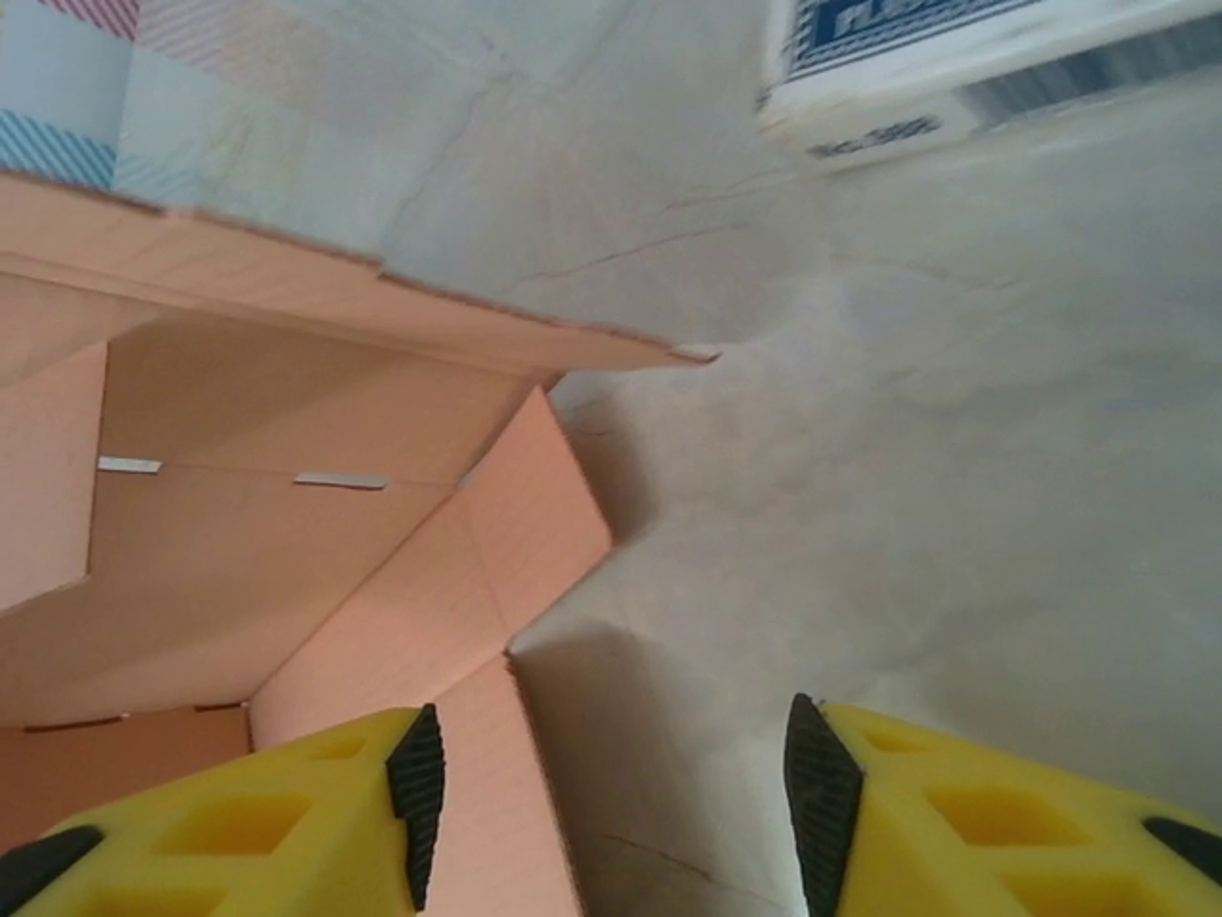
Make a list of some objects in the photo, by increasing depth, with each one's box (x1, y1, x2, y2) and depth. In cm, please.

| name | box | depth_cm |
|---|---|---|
| white and blue box | [758, 0, 1222, 172] | 9.7 |
| open cardboard box | [0, 174, 701, 917] | 15.1 |

